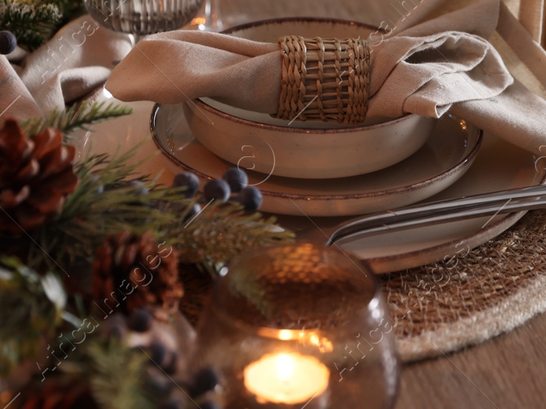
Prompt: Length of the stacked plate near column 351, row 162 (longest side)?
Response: around 24.5 cm

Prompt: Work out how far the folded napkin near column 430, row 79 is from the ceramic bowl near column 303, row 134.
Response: Just about 8.9 cm.

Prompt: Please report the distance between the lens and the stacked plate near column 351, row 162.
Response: Close to 112.4 cm.

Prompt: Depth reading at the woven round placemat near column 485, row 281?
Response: Approximately 107.2 cm.

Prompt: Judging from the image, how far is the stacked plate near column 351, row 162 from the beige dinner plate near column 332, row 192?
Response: 2.4 cm or so.

